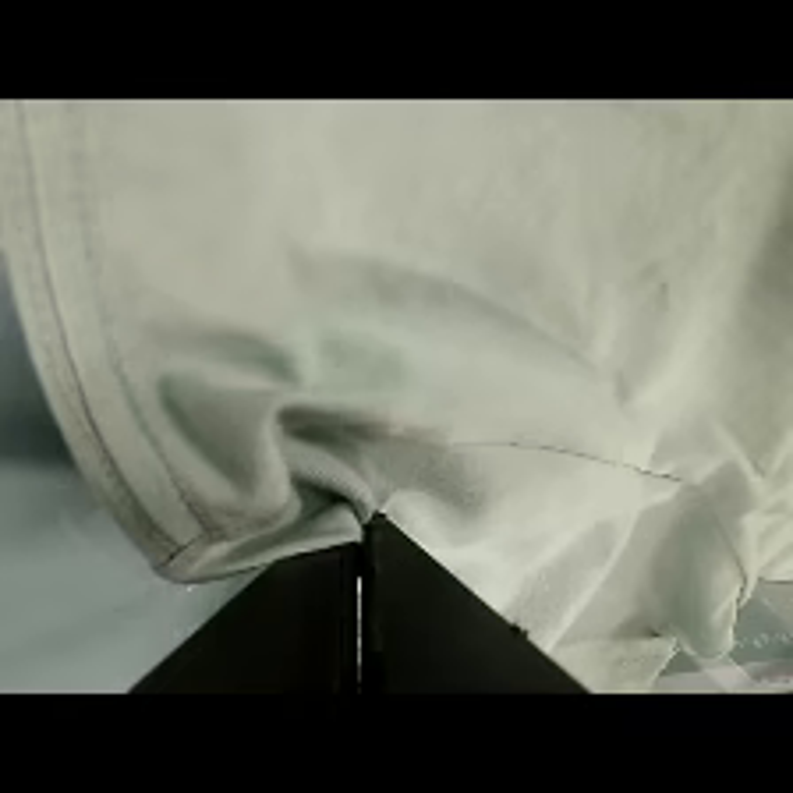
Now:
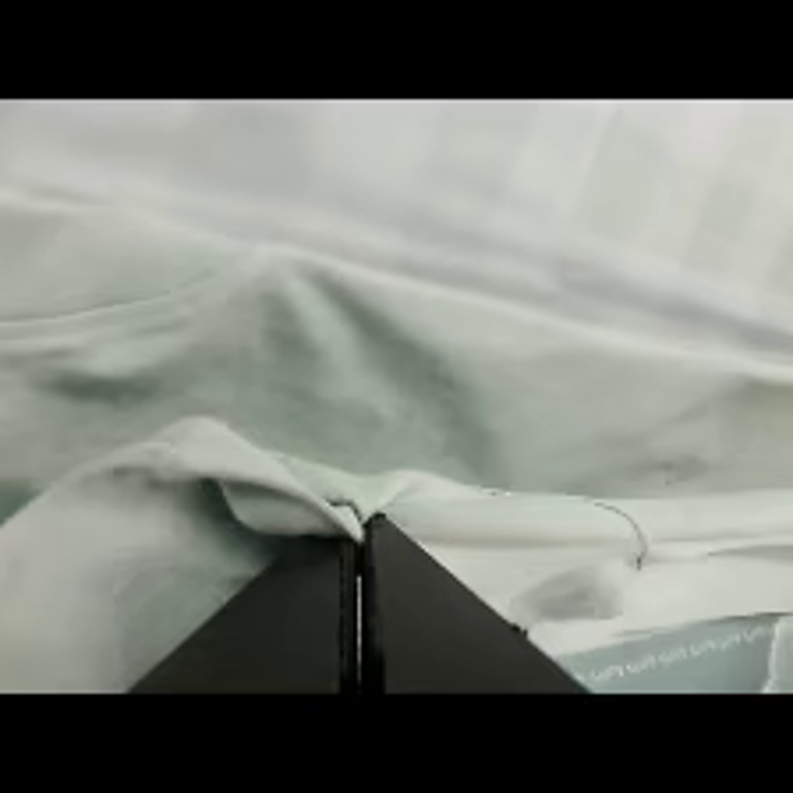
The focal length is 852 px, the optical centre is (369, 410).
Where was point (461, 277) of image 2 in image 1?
out of view
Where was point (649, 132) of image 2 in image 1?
out of view
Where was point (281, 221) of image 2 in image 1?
out of view
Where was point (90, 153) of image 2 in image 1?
out of view
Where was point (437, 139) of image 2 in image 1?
out of view
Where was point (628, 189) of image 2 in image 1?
out of view
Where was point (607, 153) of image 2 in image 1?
out of view
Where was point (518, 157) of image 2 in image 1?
out of view
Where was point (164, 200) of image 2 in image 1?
out of view
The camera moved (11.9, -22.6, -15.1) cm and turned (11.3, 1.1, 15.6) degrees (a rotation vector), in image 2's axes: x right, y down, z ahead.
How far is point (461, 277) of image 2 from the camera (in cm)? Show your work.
Same point in image 1: out of view, so can't triangulate
Estimated depth ≈ 29.4 cm
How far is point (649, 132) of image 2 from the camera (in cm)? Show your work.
Same point in image 1: out of view, so can't triangulate
Estimated depth ≈ 32.4 cm
